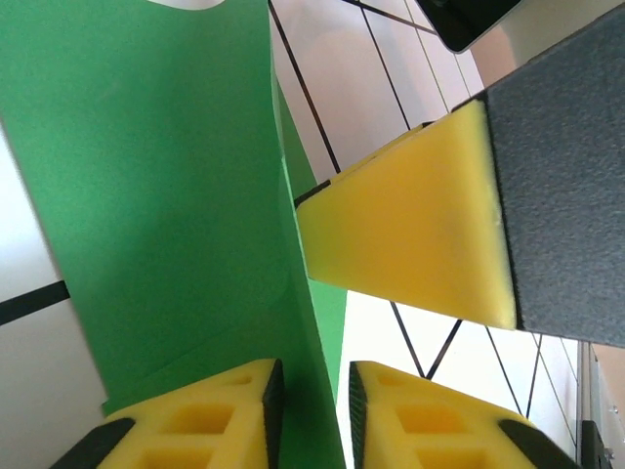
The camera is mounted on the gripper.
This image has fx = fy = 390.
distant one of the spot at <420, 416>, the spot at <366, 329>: the spot at <366, 329>
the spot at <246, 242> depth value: 118 mm
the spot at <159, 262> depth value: 96 mm
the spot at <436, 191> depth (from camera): 59 mm
